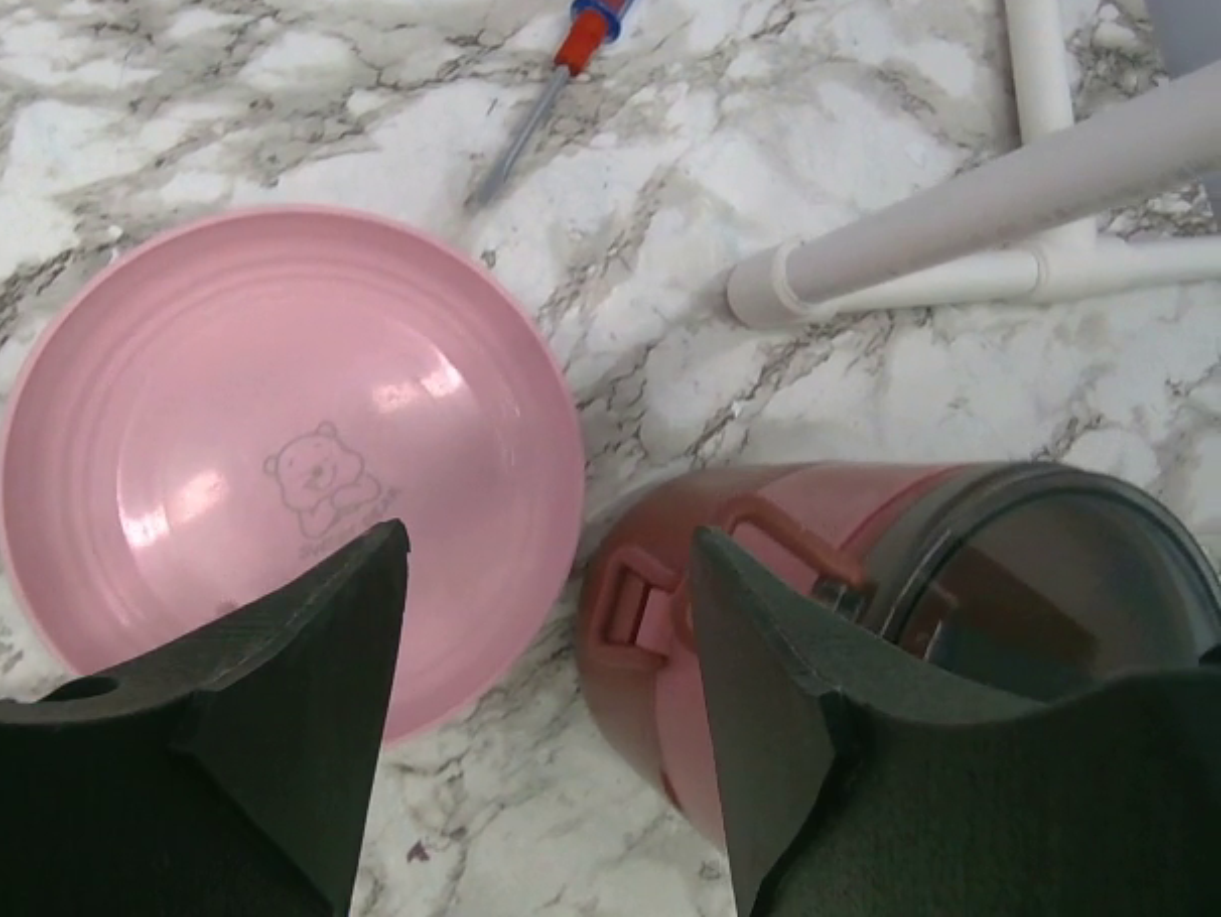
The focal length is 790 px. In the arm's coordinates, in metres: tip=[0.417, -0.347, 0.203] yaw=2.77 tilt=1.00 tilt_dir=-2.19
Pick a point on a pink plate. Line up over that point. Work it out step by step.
Pink plate: pixel (279, 381)
Going straight down, the gripper lands at: (403, 524)
Offset right in the image ~ -0.049 m
Offset up in the image ~ 0.054 m
Image right, in the arm's axes = (cos(yaw), sin(yaw)) = (cos(2.77), sin(2.77)) = (-0.932, 0.363)
Image up, in the arm's axes = (-sin(yaw), cos(yaw)) = (-0.363, -0.932)
Move = offset right * image right + offset up * image up = -0.049 * (-0.932, 0.363) + 0.054 * (-0.363, -0.932) = (0.026, -0.068) m
Goal = tip + move = (0.417, -0.347) + (0.026, -0.068) = (0.443, -0.415) m
Length of the move = sqrt(0.026**2 + (-0.068)**2) = 0.073 m
Lined up to begin with (within 0.02 m)? 0.073 >= 0.02, so no
